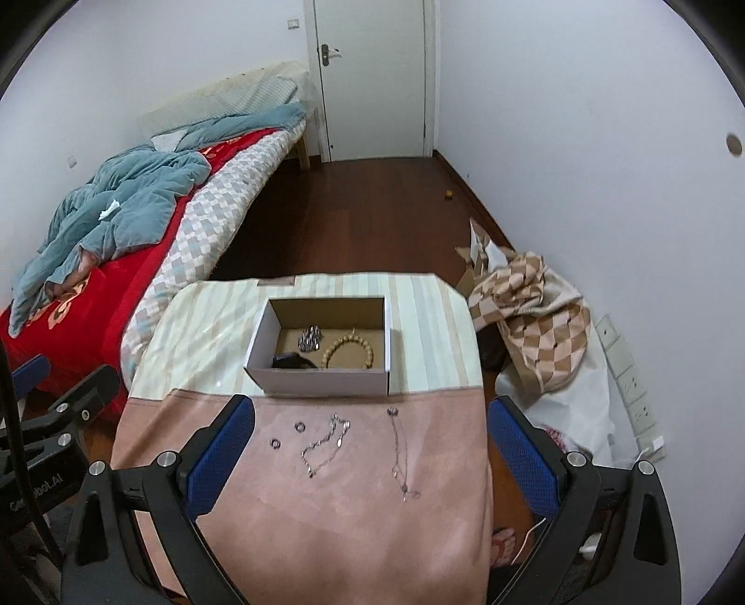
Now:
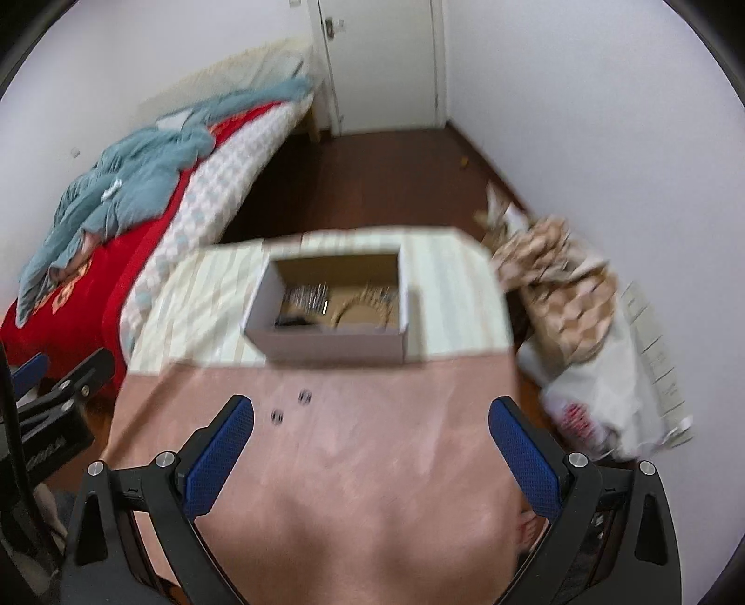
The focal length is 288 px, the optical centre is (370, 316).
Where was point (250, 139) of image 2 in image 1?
[244, 167]
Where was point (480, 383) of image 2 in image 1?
[454, 416]
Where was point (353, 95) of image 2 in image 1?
[344, 123]
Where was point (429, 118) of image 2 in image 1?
[417, 148]
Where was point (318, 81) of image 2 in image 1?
[311, 108]
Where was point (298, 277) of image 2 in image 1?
[292, 317]
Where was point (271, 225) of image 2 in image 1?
[262, 255]
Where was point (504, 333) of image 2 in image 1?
[477, 373]
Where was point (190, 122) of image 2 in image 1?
[185, 141]
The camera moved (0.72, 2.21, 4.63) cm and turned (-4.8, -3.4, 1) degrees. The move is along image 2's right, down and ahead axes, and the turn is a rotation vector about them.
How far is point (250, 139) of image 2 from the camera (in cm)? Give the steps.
In image 1: (244, 167)
Lens distortion: too large to triangulate
Depth ≈ 89.4 cm
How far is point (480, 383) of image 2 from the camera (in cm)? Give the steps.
In image 1: (454, 416)
Lens distortion: too large to triangulate
Depth ≈ 30.7 cm
